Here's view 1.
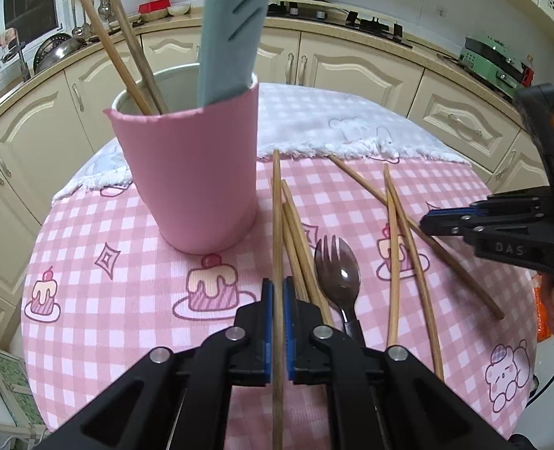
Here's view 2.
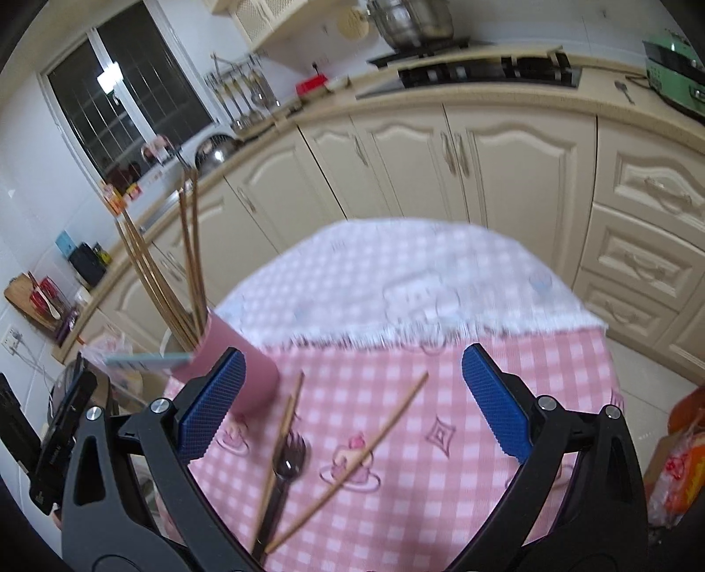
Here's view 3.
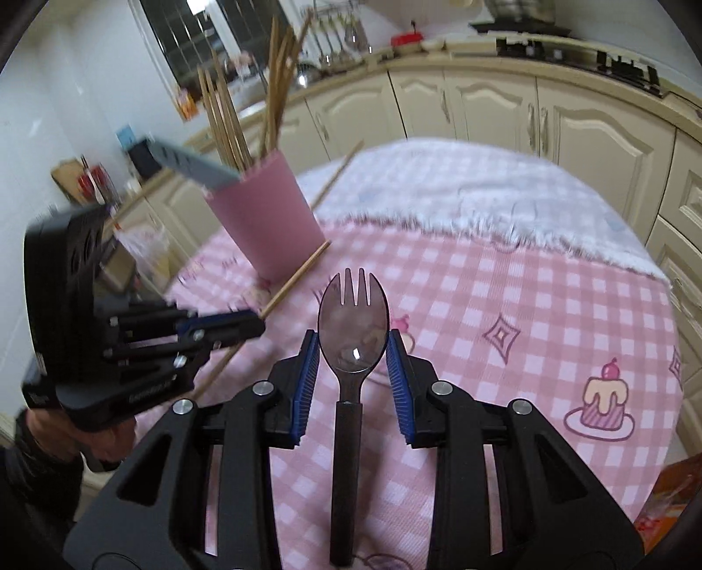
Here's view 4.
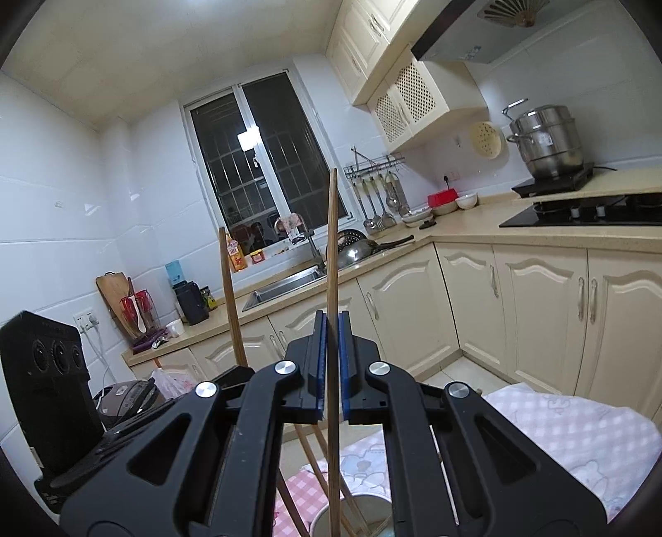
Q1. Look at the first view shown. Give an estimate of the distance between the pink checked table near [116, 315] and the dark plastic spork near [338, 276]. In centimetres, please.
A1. My estimate is 15.4 cm.

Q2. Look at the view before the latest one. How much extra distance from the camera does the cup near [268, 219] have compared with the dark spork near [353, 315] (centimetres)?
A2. 8.9 cm behind.

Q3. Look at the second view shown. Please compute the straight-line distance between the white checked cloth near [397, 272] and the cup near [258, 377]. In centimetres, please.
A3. I get 19.3 cm.

